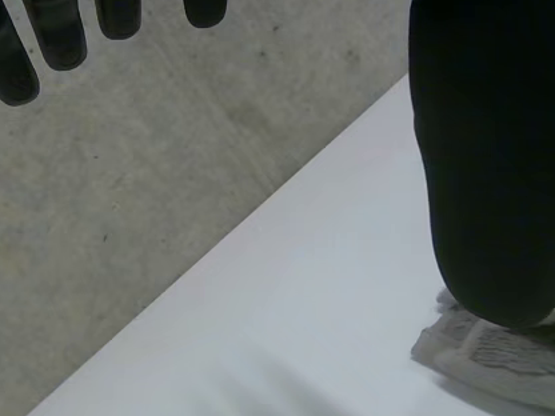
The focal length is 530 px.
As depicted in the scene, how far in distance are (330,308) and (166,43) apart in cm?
40.3

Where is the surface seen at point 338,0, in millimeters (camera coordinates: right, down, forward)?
(83, -288, 741)

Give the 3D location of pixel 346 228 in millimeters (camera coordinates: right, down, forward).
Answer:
(63, 19, 498)

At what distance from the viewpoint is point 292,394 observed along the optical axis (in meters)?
0.35

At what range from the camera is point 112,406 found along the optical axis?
47.8 centimetres

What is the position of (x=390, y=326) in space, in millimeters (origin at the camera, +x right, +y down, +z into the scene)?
(72, 76, 347)

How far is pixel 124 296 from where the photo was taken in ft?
2.07

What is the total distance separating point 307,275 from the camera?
18.36 inches

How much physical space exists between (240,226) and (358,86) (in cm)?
26.9

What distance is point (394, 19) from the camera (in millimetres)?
787

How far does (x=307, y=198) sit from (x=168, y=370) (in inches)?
10.05

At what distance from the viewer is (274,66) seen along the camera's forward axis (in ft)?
2.31

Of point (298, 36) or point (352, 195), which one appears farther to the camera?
point (298, 36)

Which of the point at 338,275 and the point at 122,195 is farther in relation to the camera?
the point at 122,195

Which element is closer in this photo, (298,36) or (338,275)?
(338,275)

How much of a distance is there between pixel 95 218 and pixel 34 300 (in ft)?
0.39

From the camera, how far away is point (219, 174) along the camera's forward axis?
678 mm

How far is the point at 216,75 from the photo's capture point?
2.190 ft

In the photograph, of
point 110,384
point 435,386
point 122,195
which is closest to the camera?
point 435,386

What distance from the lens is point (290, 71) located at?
2.345 feet

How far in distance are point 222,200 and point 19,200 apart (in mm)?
248

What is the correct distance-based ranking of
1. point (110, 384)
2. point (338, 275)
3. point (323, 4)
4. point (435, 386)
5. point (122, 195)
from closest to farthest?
1. point (435, 386)
2. point (338, 275)
3. point (110, 384)
4. point (122, 195)
5. point (323, 4)

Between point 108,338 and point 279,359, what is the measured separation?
31.9cm
